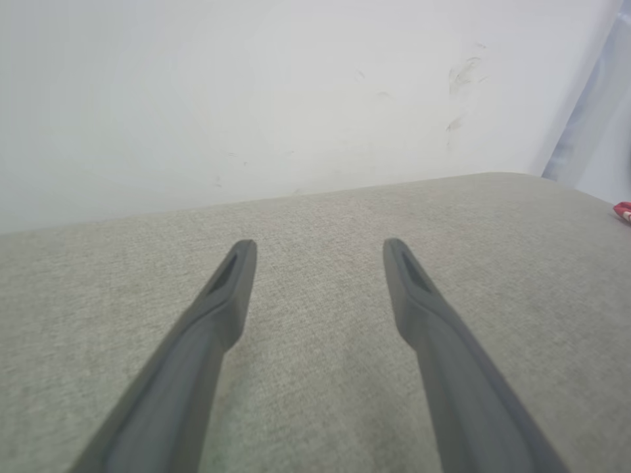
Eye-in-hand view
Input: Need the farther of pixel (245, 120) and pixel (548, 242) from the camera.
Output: pixel (245, 120)
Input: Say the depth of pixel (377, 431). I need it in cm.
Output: 12.1
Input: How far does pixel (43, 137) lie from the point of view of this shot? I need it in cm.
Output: 33.6
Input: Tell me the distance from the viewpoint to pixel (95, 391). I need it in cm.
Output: 12.4
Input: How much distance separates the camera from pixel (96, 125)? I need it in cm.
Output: 35.5
